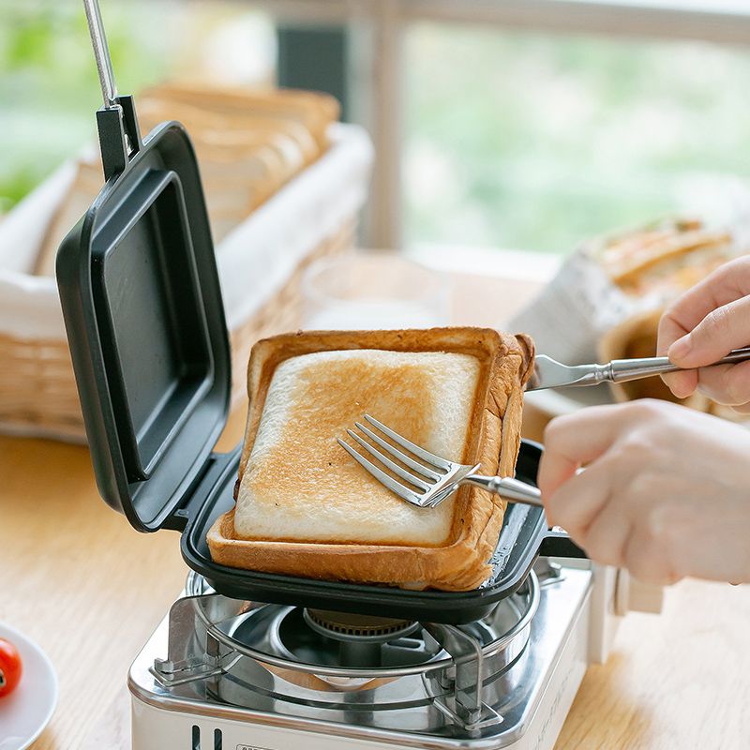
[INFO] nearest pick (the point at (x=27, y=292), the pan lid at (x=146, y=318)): the pan lid at (x=146, y=318)
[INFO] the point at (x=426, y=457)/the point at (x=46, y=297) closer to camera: the point at (x=426, y=457)
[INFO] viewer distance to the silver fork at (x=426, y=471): 568 millimetres
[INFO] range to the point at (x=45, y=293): 761 millimetres
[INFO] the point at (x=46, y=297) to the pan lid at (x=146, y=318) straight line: 149 millimetres
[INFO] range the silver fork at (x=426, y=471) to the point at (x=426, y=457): 7 millimetres
